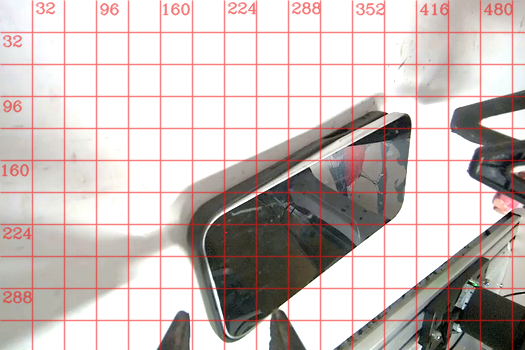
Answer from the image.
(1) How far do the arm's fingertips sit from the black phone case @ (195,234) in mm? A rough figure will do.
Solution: 33 millimetres from the fingertips.
